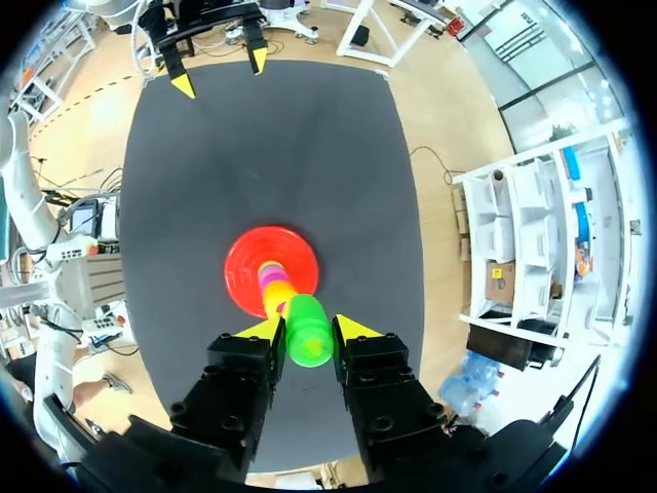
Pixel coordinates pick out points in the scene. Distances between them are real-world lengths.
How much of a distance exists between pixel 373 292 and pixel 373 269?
4.8cm

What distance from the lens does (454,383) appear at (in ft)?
4.248

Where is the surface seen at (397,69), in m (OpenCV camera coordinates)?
(0.695, -1.463, 1.331)

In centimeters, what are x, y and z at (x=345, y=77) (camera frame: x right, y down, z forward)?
(7.4, -41.6, 43.8)

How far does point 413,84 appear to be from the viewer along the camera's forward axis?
135.2 cm

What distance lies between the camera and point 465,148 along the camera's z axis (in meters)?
1.428

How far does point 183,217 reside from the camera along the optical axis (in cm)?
35.8

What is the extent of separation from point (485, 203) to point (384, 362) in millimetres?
1647

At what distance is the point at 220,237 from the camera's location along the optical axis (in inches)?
14.72

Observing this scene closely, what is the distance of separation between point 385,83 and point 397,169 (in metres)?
0.270

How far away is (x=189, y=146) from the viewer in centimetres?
36.2

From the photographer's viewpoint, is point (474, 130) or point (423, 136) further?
point (474, 130)

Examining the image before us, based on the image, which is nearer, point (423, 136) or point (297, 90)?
point (297, 90)

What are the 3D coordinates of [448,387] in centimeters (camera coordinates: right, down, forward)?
(115.2, 129.3, 130.7)

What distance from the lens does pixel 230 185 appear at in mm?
380

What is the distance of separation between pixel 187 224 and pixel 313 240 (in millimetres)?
247

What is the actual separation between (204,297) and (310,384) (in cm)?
28.8

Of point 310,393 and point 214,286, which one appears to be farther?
point 310,393

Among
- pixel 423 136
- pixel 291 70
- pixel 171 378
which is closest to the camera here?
pixel 171 378

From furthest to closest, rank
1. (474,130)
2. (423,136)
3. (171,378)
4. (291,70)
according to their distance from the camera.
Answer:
1. (474,130)
2. (423,136)
3. (291,70)
4. (171,378)

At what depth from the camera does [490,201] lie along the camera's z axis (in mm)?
1138

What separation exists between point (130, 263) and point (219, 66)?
19.95 inches

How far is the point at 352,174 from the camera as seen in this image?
43.3cm
